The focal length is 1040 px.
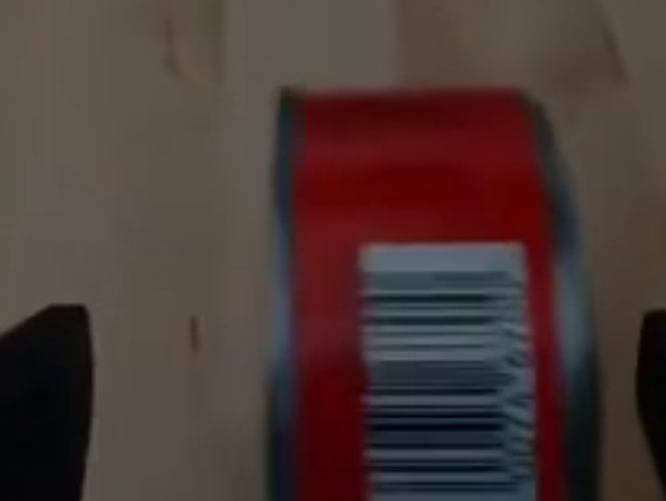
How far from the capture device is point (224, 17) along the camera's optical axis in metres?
0.255

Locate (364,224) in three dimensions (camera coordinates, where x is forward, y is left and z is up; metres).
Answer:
(0.106, -0.003, 0.003)

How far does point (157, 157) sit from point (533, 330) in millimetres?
143

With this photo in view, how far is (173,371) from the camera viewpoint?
0.198 m

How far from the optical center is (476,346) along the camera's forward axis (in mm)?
102

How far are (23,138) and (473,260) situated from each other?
15.8 cm

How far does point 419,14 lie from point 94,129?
8.4 cm

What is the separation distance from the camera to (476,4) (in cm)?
25.2

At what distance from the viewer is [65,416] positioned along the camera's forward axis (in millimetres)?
103

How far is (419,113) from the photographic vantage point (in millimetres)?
118

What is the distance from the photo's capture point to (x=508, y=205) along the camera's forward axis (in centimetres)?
10.8

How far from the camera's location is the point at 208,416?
0.192 meters

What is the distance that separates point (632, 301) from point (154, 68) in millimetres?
122

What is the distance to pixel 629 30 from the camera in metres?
0.244

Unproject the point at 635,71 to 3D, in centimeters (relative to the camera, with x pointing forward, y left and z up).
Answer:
(23.7, -6.9, 4.1)

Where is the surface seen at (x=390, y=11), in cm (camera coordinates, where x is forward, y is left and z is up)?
(25.3, -1.4, 5.9)

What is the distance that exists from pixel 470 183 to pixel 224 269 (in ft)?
0.357
